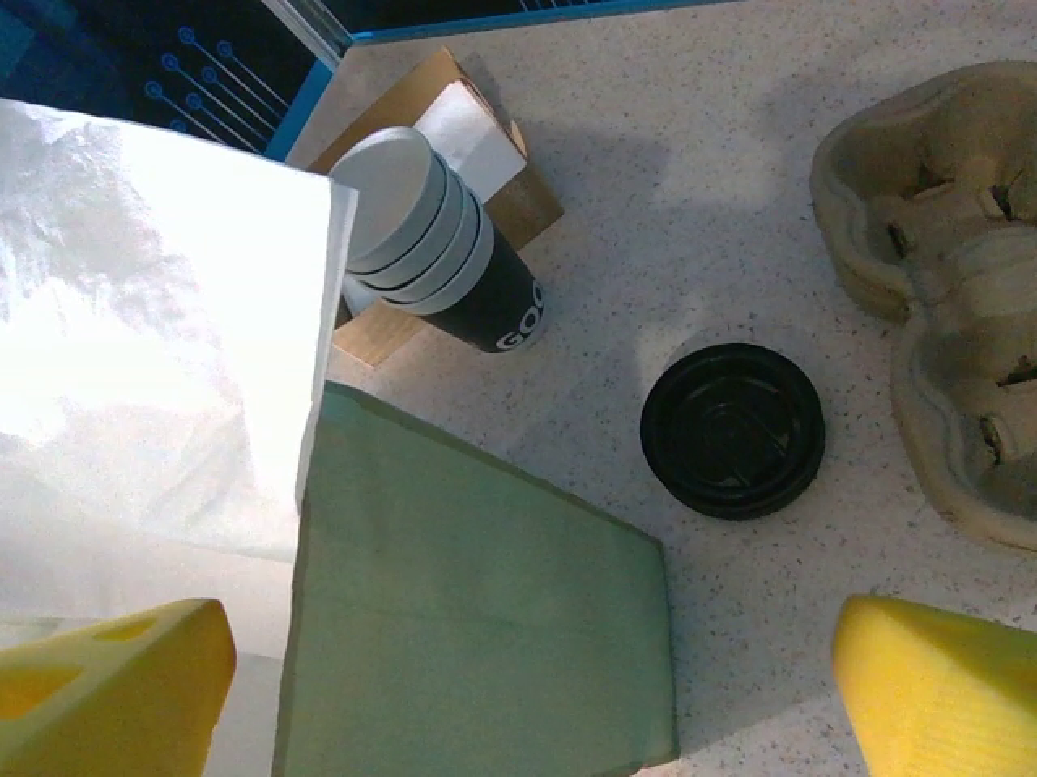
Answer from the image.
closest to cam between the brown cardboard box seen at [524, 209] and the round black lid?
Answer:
That would be the round black lid.
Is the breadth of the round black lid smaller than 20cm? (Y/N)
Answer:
Y
